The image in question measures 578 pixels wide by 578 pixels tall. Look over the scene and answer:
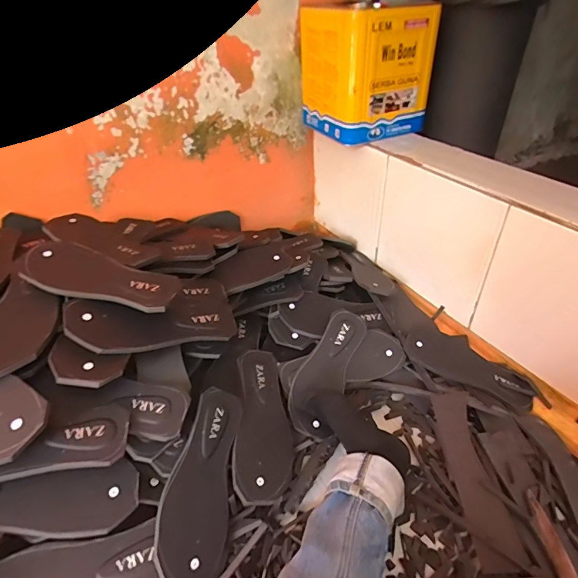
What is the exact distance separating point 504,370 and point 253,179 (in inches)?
29.58

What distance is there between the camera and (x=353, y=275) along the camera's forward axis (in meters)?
0.863

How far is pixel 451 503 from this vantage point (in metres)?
0.591

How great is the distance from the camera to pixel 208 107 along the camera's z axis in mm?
879

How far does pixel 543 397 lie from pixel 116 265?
31.32 inches

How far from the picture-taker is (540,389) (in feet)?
2.319

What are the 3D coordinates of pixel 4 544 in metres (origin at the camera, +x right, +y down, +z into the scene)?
(-0.328, 0.295, 0.460)

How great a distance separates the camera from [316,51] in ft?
2.721

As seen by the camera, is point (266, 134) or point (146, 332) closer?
point (146, 332)

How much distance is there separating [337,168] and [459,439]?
70.2cm

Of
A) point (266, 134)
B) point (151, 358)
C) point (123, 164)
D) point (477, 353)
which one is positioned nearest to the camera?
point (151, 358)

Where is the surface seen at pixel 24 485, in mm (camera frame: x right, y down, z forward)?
(-327, 243, 490)

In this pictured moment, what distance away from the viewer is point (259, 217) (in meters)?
1.097

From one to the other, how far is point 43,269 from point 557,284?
0.831m

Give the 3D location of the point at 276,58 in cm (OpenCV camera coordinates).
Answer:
(-2.8, -54.8, 89.9)

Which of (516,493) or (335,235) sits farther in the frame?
(335,235)

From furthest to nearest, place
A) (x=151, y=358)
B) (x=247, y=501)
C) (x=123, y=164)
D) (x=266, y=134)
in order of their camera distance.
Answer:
(x=266, y=134), (x=123, y=164), (x=151, y=358), (x=247, y=501)

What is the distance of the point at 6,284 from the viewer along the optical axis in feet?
1.966

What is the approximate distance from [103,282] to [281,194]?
24.57 inches

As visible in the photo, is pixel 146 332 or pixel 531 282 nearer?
pixel 146 332

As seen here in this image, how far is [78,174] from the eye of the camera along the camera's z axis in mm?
816

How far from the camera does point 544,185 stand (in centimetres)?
65.4

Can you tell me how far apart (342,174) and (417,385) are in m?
0.567
